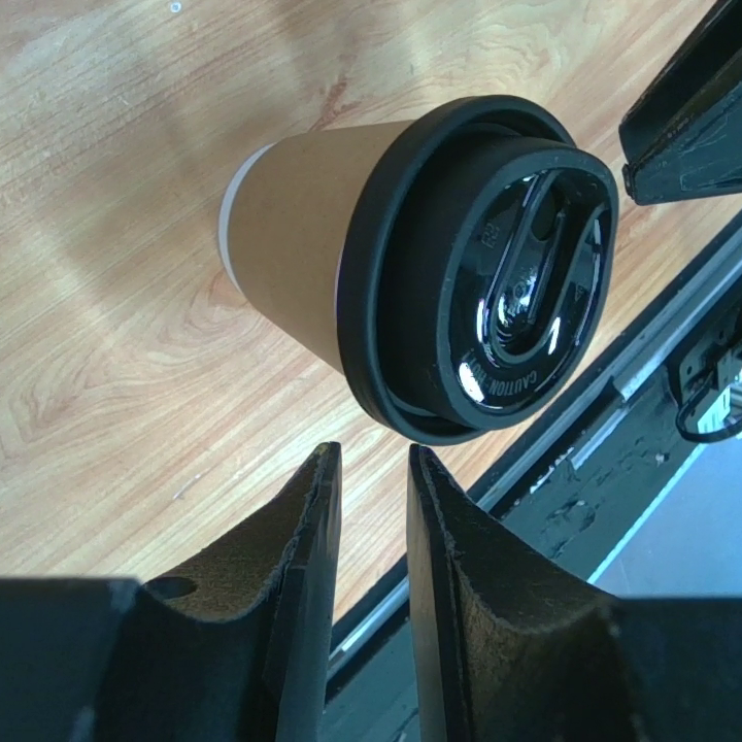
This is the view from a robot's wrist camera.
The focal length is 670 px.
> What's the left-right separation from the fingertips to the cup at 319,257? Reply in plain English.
1.3 centimeters to the left or so.
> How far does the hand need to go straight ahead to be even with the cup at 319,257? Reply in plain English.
Roughly 4.2 centimeters.
